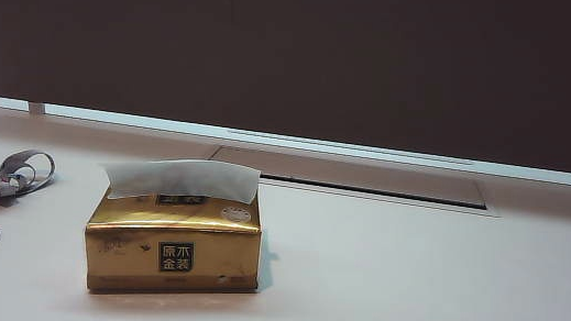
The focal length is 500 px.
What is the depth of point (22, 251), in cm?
44.4
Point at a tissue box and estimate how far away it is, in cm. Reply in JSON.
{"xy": [177, 243], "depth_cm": 39.6}
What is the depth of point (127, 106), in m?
0.771
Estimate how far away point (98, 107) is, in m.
0.777
